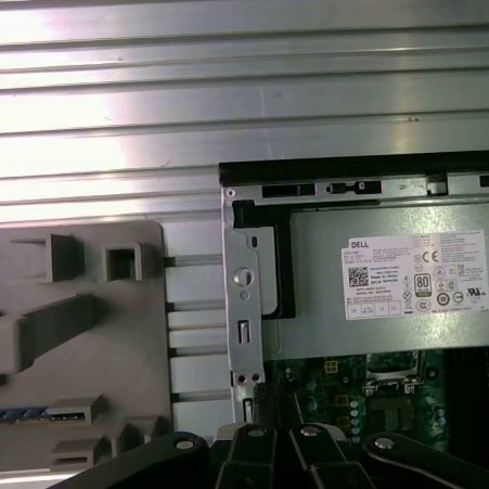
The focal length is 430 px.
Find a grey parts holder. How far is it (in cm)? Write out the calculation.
Pixel: (69, 383)
Edges: (30, 228), (44, 467)
Size in the image = √((44 - 30)² + (467 - 228)²) = 239 px
Physical size ≈ 20.7 cm
Depth = focal length × physical size / size in the image = 430 × 20.7 / 239 = 37.2 cm
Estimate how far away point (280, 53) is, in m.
0.39
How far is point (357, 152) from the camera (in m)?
0.39
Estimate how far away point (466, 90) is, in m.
0.39
